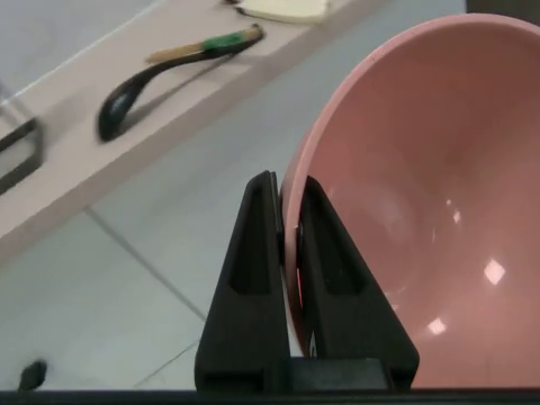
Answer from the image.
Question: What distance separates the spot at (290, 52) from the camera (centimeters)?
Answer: 30.6

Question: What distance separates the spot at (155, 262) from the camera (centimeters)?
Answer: 35.3

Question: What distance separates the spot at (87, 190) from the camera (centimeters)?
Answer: 29.2

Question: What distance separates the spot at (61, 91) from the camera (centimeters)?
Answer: 57.5

